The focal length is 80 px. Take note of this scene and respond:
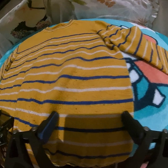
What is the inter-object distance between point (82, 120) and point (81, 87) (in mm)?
48

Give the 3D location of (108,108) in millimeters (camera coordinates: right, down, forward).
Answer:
(33, 34, 103)

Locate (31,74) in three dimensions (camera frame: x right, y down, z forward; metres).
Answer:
(-0.116, -0.023, 0.148)

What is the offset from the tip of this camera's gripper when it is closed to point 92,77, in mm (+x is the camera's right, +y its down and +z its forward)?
(2, -54, 1)

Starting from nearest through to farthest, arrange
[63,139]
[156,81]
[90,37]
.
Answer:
[63,139] → [156,81] → [90,37]

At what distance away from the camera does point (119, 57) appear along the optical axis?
141mm

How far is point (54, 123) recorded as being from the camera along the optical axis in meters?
0.09

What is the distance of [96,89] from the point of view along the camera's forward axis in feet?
0.39

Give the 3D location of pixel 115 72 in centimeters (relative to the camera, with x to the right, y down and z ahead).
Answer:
(5.3, -2.0, 12.7)

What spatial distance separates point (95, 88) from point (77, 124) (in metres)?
0.06

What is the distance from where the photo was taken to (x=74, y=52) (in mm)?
162

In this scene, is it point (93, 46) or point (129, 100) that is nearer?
point (129, 100)

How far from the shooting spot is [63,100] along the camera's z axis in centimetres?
11.3

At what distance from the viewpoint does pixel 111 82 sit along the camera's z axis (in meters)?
0.12

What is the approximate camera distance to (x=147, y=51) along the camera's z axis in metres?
0.13

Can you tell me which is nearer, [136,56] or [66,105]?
[66,105]

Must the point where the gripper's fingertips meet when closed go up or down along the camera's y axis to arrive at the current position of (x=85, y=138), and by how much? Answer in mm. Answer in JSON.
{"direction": "down", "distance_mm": 27}

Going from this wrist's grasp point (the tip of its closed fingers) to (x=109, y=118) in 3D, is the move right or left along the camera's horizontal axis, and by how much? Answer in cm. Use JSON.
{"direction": "right", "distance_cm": 2.3}

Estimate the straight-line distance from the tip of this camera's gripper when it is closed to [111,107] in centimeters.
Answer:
3.8

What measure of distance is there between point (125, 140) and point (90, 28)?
0.31 metres

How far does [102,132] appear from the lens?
0.09m

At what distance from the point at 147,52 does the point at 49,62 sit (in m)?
0.23

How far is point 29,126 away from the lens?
91 mm

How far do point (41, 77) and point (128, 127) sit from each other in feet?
0.55

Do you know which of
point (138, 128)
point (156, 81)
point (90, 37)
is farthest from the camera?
point (90, 37)

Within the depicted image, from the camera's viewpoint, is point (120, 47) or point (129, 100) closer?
point (129, 100)

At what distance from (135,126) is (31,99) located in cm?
15.8
